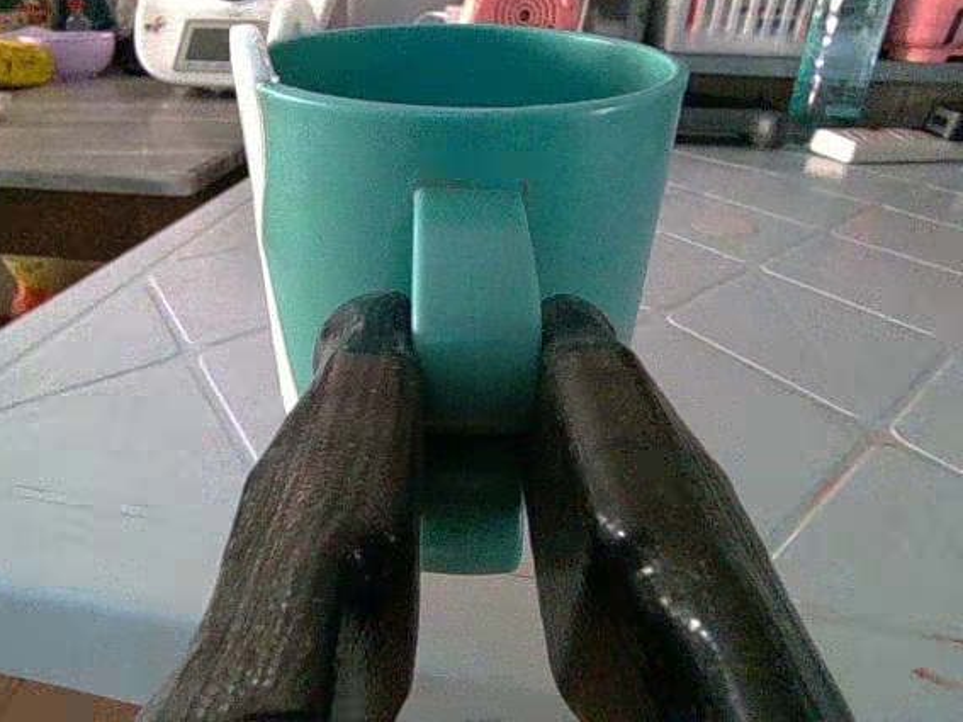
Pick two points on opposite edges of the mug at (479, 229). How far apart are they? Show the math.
True size ≈ 7.3 cm
Opposite edges: (255, 203), (647, 249)
Size in pixels = √((647 - 255)² + (249 - 203)²) = 395 px
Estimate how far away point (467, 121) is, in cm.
9.3
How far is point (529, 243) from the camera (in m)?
0.088
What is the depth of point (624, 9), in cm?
80.3
